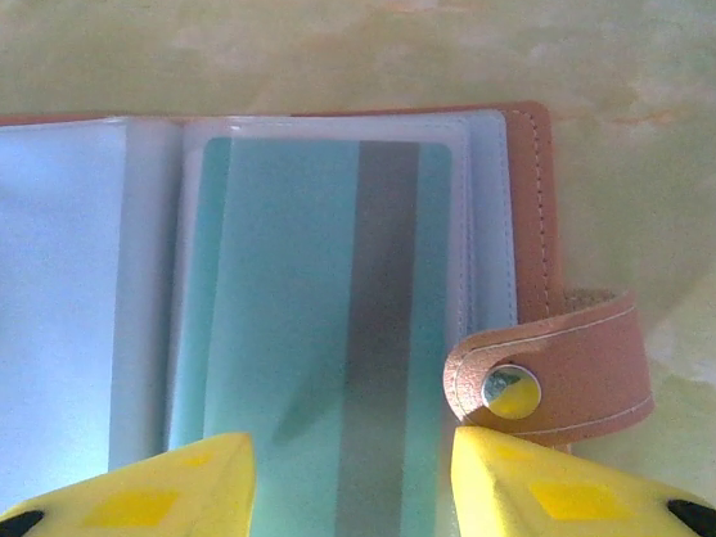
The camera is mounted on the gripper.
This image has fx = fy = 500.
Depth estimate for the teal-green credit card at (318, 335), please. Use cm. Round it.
About 10 cm from the camera.

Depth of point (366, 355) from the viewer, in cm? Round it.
It's roughly 10 cm from the lens.

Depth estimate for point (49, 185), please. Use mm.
110 mm from the camera.

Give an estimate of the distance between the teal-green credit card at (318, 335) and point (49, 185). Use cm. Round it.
The distance is about 7 cm.

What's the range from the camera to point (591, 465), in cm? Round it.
It's about 7 cm away.

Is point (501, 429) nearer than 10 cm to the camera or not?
Yes

